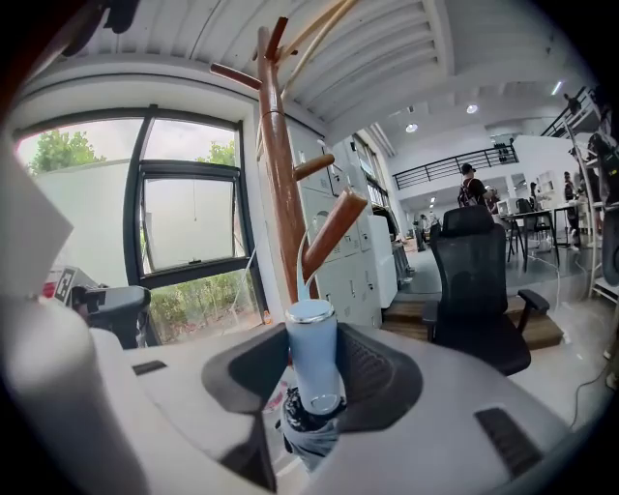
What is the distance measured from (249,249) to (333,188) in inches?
33.39

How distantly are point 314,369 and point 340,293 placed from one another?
0.857 meters

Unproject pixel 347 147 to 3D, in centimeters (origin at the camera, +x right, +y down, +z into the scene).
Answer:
(70.2, -202.1, 245.1)

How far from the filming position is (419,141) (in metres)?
4.049

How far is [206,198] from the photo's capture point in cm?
109.3

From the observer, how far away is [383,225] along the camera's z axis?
1603 mm

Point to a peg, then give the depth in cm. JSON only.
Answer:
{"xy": [335, 230], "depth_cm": 9.9}

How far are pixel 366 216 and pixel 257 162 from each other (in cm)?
108.4

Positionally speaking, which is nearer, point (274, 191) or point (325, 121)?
point (274, 191)

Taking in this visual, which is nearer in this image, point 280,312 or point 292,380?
point 292,380

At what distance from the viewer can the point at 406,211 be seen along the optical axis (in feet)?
17.814

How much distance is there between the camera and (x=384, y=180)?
5.107 metres

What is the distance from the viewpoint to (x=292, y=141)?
2.486 feet

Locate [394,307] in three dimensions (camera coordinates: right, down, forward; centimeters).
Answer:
(94.4, 65.1, 148.2)

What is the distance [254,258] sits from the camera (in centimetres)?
121.2

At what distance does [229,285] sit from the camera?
4.060 feet

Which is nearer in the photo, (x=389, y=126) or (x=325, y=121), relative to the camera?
(x=325, y=121)

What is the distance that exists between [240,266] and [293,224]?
1187 millimetres
